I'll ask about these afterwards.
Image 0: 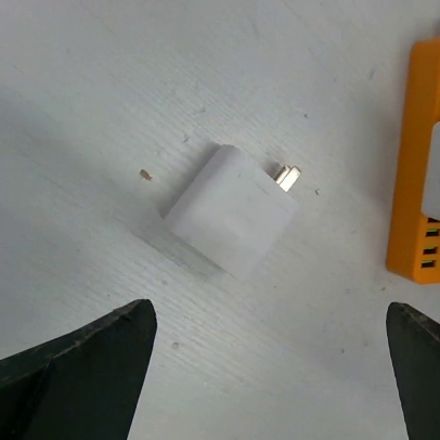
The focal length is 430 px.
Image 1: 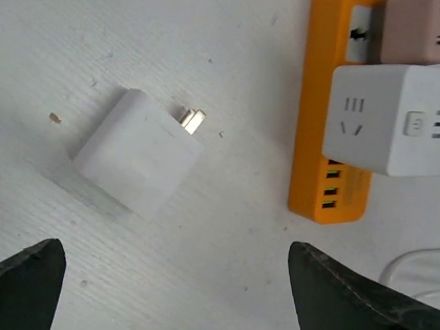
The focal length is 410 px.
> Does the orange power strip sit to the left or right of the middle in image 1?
right
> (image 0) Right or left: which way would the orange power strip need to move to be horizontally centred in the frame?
left
